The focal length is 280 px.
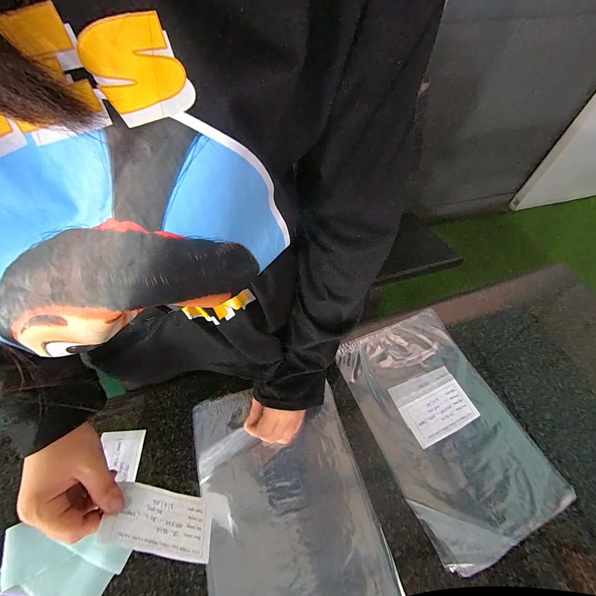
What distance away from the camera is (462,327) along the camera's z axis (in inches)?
19.05

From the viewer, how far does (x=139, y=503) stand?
26.5 centimetres

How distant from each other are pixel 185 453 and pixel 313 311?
264 mm

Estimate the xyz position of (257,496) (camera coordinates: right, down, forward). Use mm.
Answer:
(-52, 255, 353)

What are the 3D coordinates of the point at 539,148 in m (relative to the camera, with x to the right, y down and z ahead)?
(1.219, -0.752, 1.388)

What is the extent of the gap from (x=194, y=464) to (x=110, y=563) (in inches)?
4.87

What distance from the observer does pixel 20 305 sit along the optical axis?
0.143 m

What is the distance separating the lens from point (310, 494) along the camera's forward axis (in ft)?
1.168

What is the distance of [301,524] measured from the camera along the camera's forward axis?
33.9 cm

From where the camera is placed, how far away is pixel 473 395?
0.420m

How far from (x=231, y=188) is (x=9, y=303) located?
0.134 m

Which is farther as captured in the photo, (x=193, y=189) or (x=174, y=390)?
(x=174, y=390)

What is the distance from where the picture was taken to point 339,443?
0.381m

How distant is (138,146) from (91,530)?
306 mm

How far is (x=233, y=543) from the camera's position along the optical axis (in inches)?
12.83

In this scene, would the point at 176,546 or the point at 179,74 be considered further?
the point at 176,546

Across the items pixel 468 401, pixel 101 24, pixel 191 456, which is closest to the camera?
pixel 101 24

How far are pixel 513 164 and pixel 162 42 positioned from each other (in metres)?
1.871

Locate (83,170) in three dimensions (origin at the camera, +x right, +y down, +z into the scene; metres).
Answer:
(-0.090, -0.054, 0.116)

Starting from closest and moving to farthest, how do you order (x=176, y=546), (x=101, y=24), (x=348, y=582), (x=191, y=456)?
(x=101, y=24) < (x=176, y=546) < (x=348, y=582) < (x=191, y=456)

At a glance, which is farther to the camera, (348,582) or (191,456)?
(191,456)

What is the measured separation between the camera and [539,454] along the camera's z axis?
1.235 ft

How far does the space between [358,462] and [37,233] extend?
0.402 metres
